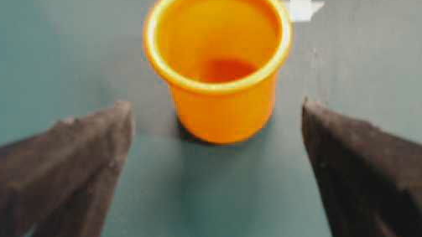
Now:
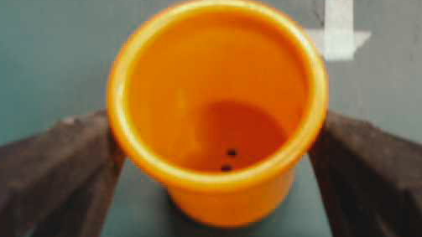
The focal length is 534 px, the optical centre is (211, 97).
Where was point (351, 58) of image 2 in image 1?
[309, 20]
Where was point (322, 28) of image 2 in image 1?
[288, 0]
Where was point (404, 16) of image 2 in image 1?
out of view
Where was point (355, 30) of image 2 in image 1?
[312, 1]
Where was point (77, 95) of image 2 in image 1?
[107, 49]
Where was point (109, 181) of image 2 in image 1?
on the gripper
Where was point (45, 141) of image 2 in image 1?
on the gripper
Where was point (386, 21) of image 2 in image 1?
out of view
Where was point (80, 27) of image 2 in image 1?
[107, 2]
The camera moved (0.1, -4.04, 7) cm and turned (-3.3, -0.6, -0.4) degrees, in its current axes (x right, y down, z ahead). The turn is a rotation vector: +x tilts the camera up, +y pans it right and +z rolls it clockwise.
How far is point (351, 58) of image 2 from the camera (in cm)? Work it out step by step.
Match in image 1: (309, 20)
Lens distortion: small
Without the rotation = (309, 20) rotated by (3.3, 0.6, 0.4) degrees = (316, -11)
Disparity in y = -11 - 58 = -69 px
Pixels from centre = -11 - 97 = -108 px
Depth = (focal length * move down - pixels from centre * move ahead) / disparity = (534 * (-4.04) - (-108) * 7) / (-69) = (-2157.36 - (-756)) / (-69) = -1401.36 / (-69) = 20.3 cm
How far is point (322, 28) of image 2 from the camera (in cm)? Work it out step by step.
Match in image 1: (288, 0)
Lens distortion: small
Without the rotation = (288, 0) rotated by (3.3, 0.6, 0.4) degrees = (295, -32)
Disparity in y = -32 - 28 = -60 px
Pixels from centre = -32 - 97 = -129 px
Depth = (focal length * move down - pixels from centre * move ahead) / disparity = (534 * (-4.04) - (-129) * 7) / (-60) = (-2157.36 - (-903)) / (-60) = -1254.36 / (-60) = 20.9 cm
